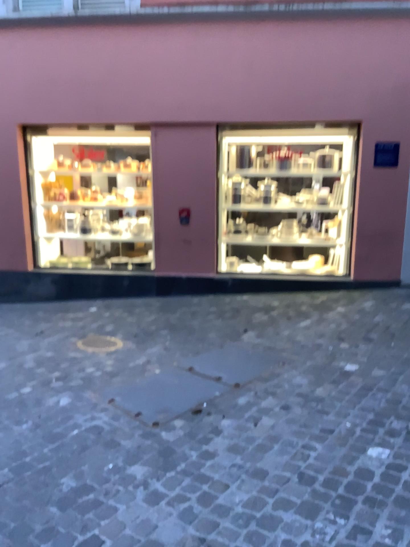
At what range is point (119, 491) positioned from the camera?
2049mm

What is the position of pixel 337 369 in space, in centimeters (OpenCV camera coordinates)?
(97, 74, 332)

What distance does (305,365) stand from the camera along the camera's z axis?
3.45 m

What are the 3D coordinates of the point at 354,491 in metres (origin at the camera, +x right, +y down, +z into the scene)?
(0.63, 0.94, 1.93)

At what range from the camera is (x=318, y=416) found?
8.62 feet

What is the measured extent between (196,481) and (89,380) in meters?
1.55

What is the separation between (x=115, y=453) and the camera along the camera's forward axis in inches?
93.3

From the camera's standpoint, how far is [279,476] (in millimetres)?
2078

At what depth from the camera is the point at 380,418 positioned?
8.37ft

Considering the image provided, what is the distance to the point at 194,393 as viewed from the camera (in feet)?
10.2

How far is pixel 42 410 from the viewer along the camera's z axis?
293 centimetres

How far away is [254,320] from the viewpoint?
4801mm

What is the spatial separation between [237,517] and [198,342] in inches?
95.3

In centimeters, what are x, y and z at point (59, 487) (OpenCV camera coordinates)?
(-66, 101, 211)

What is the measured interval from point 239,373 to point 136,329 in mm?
1689

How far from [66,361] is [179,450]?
1828mm
